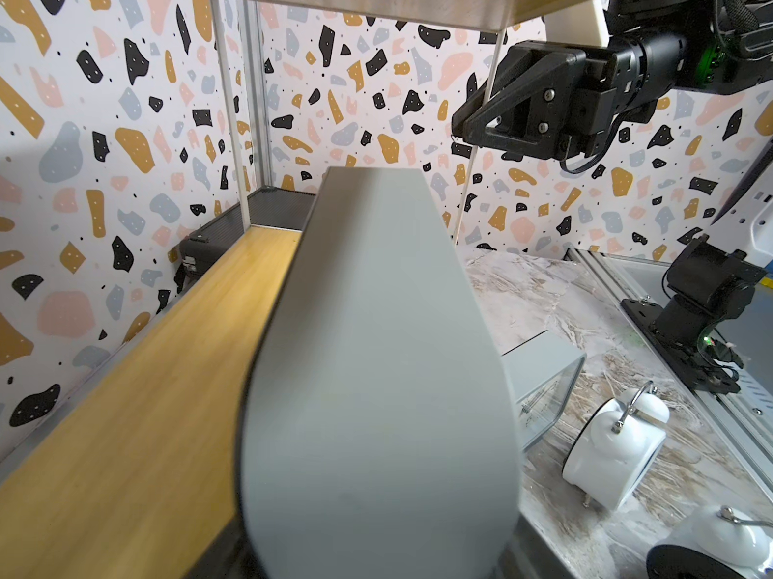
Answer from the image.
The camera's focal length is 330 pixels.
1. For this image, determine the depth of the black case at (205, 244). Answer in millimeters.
494
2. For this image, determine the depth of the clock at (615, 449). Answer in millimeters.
260
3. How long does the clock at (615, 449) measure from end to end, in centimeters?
10.2
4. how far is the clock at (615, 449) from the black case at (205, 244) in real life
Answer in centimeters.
53.9
